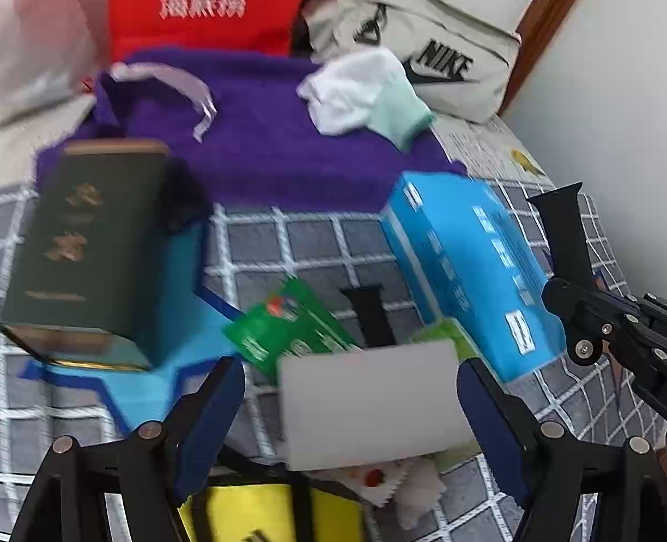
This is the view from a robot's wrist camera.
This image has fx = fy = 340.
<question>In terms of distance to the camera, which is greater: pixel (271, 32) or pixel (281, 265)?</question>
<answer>Pixel (271, 32)</answer>
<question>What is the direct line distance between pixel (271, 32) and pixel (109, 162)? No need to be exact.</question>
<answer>0.28 metres</answer>
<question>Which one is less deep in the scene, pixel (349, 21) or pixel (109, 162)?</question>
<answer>Pixel (109, 162)</answer>
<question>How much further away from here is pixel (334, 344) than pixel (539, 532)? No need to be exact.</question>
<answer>0.15 metres</answer>
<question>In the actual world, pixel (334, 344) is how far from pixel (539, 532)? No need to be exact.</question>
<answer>0.15 metres</answer>
